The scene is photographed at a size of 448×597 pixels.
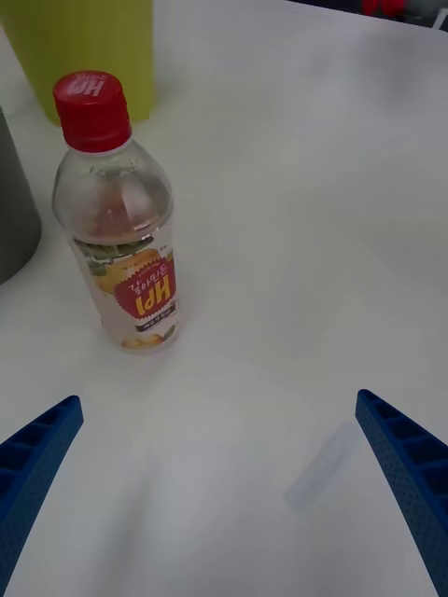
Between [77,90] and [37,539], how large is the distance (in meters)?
0.273

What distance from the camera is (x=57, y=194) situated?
192mm

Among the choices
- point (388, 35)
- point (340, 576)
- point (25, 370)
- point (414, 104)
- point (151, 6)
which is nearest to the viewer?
point (340, 576)

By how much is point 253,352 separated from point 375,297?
0.138m

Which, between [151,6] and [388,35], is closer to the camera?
[151,6]

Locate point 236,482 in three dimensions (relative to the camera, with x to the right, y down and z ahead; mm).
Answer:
(10, 133, 267)

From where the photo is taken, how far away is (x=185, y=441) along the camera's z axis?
281 mm

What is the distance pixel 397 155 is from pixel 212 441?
43.5 cm

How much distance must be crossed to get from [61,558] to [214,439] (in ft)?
0.411

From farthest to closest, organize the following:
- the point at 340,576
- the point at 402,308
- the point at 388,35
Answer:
the point at 388,35 → the point at 402,308 → the point at 340,576

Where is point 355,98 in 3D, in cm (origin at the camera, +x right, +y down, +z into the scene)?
(20.2, -30.8, 55.4)

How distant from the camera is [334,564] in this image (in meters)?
0.244

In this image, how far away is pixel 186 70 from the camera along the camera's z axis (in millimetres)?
576

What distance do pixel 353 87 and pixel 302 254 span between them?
361 mm

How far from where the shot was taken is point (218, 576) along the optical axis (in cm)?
23.8

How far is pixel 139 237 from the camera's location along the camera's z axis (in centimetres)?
20.0

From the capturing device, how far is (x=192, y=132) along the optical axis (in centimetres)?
48.9

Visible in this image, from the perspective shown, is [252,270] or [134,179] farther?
[252,270]

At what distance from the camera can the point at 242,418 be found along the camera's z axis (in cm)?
29.2

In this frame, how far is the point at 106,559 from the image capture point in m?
0.240

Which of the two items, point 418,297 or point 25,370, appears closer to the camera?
point 25,370

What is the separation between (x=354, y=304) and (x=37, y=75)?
17.31 inches

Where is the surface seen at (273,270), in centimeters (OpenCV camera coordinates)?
(5.2, -3.0, 37.2)
